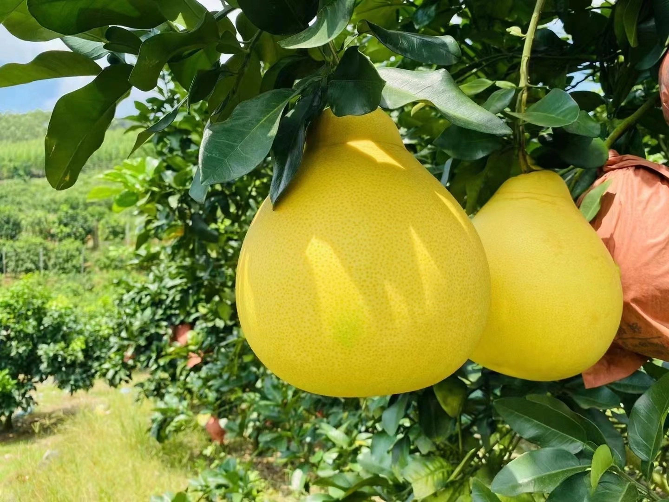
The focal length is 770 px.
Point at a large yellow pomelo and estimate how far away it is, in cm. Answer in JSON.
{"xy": [361, 270], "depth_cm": 49.1}
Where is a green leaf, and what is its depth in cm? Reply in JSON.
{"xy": [439, 97], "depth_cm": 49.2}
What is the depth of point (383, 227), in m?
0.501
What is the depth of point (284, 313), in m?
0.501
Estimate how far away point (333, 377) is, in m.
0.507
